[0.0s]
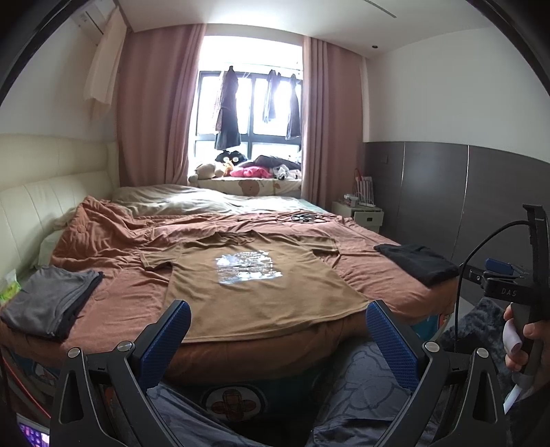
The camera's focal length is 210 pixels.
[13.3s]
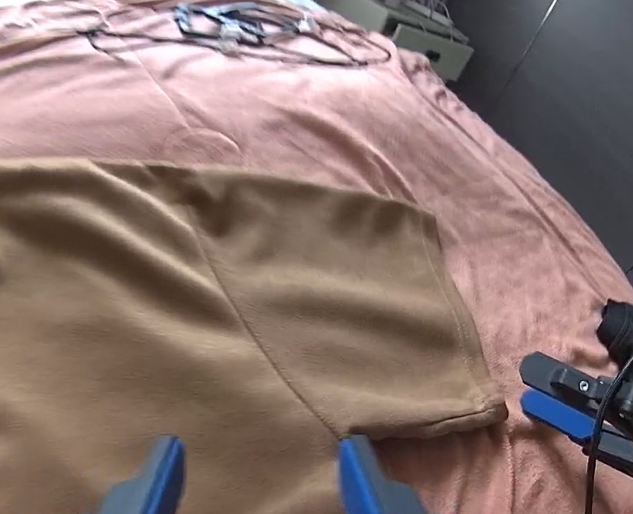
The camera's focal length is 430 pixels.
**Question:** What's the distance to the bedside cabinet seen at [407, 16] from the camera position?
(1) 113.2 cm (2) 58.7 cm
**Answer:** 1

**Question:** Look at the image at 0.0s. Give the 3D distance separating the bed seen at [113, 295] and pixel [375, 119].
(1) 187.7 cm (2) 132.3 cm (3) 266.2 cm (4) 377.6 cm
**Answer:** 3

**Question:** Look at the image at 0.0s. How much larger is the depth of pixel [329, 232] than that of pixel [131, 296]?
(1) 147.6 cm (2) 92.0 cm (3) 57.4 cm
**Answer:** 3

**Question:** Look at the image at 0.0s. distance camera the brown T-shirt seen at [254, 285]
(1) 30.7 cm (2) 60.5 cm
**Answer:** 2

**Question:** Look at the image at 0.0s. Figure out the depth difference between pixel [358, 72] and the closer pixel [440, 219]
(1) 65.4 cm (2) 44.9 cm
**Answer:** 2

